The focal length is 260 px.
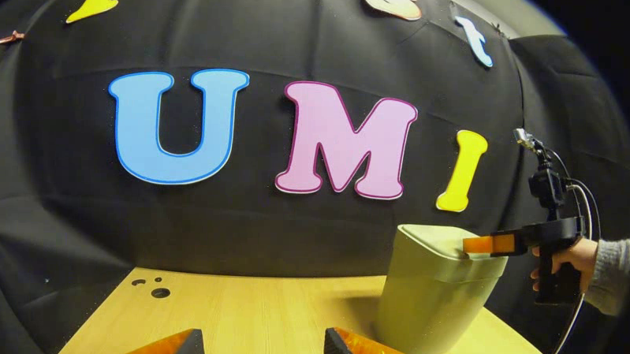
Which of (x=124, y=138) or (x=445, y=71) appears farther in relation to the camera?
(x=445, y=71)

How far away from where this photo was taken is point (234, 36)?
0.49 metres

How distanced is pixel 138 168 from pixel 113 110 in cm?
17.7

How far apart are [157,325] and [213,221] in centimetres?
31.2

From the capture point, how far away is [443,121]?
2.149ft

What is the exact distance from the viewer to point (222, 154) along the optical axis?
0.52m

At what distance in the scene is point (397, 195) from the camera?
0.65m

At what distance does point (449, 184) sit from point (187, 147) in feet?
2.34

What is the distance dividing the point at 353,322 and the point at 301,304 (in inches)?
5.59

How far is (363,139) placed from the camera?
0.61 m

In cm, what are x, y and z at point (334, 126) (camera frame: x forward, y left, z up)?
(59.1, -5.0, 13.6)

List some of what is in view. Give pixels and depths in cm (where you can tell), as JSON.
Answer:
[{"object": "black cloth wall", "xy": [242, 229], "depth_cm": 58.6}, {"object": "pale green garbage bin", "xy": [435, 300], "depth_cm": 34.3}, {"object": "grey sleeve", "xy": [616, 285]}]

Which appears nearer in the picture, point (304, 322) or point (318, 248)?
point (304, 322)

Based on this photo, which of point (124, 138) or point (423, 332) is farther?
point (124, 138)

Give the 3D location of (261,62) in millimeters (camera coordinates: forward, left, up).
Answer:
(522, 105, 305)

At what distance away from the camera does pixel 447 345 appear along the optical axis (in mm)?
369

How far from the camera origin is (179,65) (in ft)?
1.52

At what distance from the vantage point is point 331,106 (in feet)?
1.91
